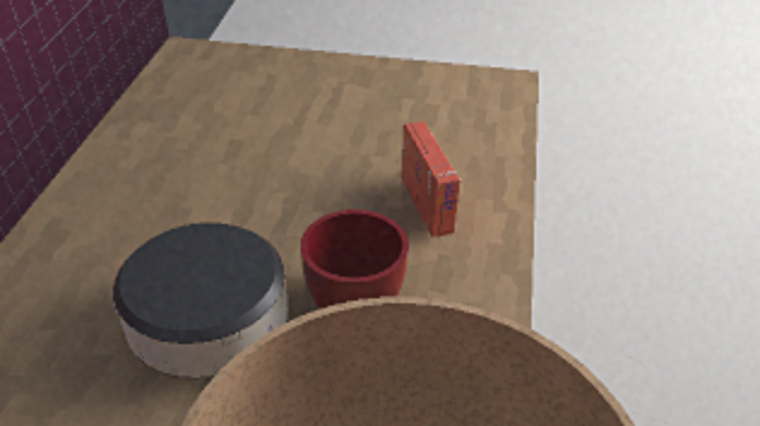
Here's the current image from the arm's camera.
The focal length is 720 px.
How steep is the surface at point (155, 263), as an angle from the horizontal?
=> approximately 0°
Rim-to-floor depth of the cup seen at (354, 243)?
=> approximately 3.7 cm
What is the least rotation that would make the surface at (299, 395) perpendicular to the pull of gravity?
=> approximately 74°
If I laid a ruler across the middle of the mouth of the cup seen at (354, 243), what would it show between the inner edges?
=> approximately 4.9 cm
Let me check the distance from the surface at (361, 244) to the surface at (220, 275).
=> approximately 8.3 cm
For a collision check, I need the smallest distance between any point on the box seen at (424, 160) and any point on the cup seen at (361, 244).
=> approximately 4.1 cm
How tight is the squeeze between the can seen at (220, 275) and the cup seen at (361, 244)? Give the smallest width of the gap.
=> approximately 0.9 cm
